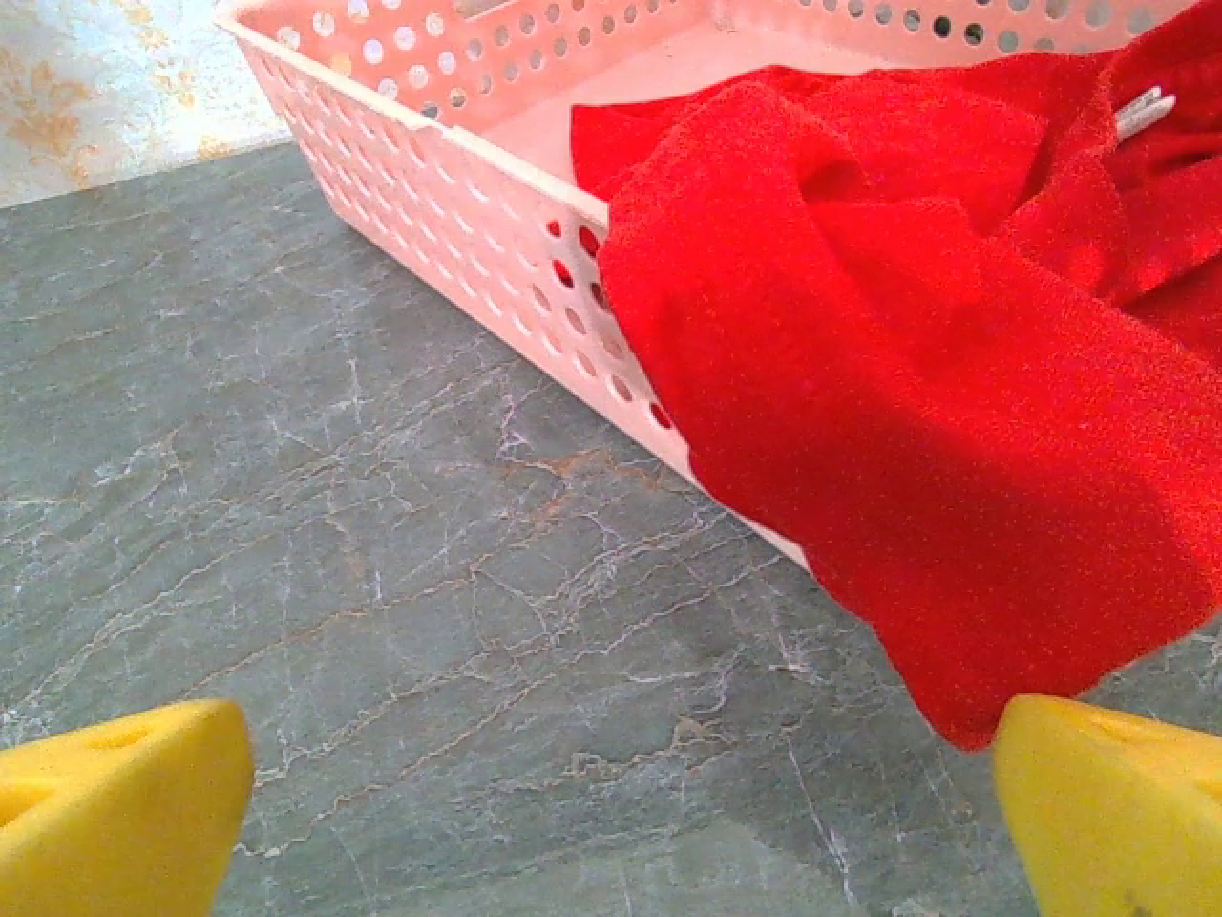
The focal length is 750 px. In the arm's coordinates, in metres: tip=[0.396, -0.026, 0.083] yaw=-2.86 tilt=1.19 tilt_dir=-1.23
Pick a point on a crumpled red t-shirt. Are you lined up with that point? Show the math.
Crumpled red t-shirt: at (917, 344)
Spot straight below the gripper: (673, 867)
Error right in the picture ≈ 0.040 m
Error up in the picture ≈ 0.034 m
Picture right, in the arm's axes = (cos(yaw), sin(yaw)) = (cos(-2.86), sin(-2.86)) = (-0.961, -0.278)
Picture up, in the arm's axes = (-sin(yaw), cos(yaw)) = (0.278, -0.961)
Move = error right · picture right + error up · picture up = 0.040 · (-0.961, -0.278) + 0.034 · (0.278, -0.961) = (-0.029, -0.044) m
Goal = tip + move = (0.396, -0.026) + (-0.029, -0.044) = (0.367, -0.070) m
Length of the move = √((-0.029)² + (-0.044)²) = 0.053 m
Lined up (within 0.02 m)? 0.053 ≥ 0.02, so no
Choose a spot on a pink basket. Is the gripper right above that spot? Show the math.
Pink basket: at (440, 172)
Spot straight below the gripper: (673, 867)
Error right in the picture ≈ -0.048 m
Error up in the picture ≈ 0.150 m
Picture right, in the arm's axes = (cos(yaw), sin(yaw)) = (cos(-2.86), sin(-2.86)) = (-0.961, -0.278)
Picture up, in the arm's axes = (-sin(yaw), cos(yaw)) = (0.278, -0.961)
Move = error right · picture right + error up · picture up = -0.048 · (-0.961, -0.278) + 0.150 · (0.278, -0.961) = (0.088, -0.131) m
Goal = tip + move = (0.396, -0.026) + (0.088, -0.131) = (0.484, -0.157) m
Length of the move = √(0.088² + (-0.131)²) = 0.158 m
Lined up (within 0.02 m)? 0.158 ≥ 0.02, so no
